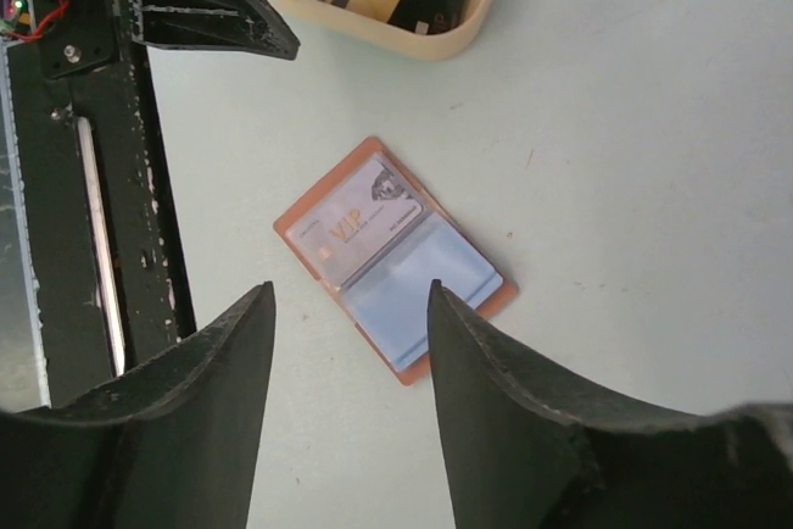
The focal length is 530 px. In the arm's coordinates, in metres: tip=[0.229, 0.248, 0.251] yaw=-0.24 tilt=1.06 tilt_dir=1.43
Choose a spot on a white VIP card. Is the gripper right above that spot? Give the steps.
White VIP card: pixel (367, 212)
Going straight down, the gripper lands at: (405, 310)
Error right in the image ≈ -0.028 m
Error up in the image ≈ 0.072 m
Image right, in the arm's axes = (cos(yaw), sin(yaw)) = (cos(-0.24), sin(-0.24)) = (0.971, -0.238)
Image up, in the arm's axes = (-sin(yaw), cos(yaw)) = (0.238, 0.971)
Move = error right × image right + error up × image up = -0.028 × (0.971, -0.238) + 0.072 × (0.238, 0.971) = (-0.010, 0.077) m
Target = tip + move = (0.229, 0.248) + (-0.010, 0.077) = (0.219, 0.325) m
Length of the move = √((-0.010)² + 0.077²) = 0.078 m
Lined up (within 0.02 m)? 0.078 ≥ 0.02, so no
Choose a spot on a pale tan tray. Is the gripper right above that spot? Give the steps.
Pale tan tray: pixel (439, 46)
Going straight down, the gripper lands at: (405, 310)
Error right in the image ≈ 0.028 m
Error up in the image ≈ 0.186 m
Image right, in the arm's axes = (cos(yaw), sin(yaw)) = (cos(-0.24), sin(-0.24)) = (0.971, -0.238)
Image up, in the arm's axes = (-sin(yaw), cos(yaw)) = (0.238, 0.971)
Move = error right × image right + error up × image up = 0.028 × (0.971, -0.238) + 0.186 × (0.238, 0.971) = (0.071, 0.174) m
Target = tip + move = (0.229, 0.248) + (0.071, 0.174) = (0.300, 0.422) m
Length of the move = √(0.071² + 0.174²) = 0.188 m
Lined up (within 0.02 m)? 0.188 ≥ 0.02, so no
